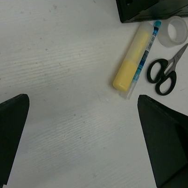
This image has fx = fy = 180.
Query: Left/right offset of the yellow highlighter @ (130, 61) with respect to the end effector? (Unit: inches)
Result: 2.5 inches to the right.
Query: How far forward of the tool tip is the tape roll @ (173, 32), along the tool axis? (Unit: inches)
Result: 6.7 inches.
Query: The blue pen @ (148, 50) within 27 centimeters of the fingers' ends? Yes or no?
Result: Yes.
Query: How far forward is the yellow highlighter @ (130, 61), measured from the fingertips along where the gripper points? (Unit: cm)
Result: 10.0 centimeters.
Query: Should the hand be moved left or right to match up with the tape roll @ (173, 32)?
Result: Right.
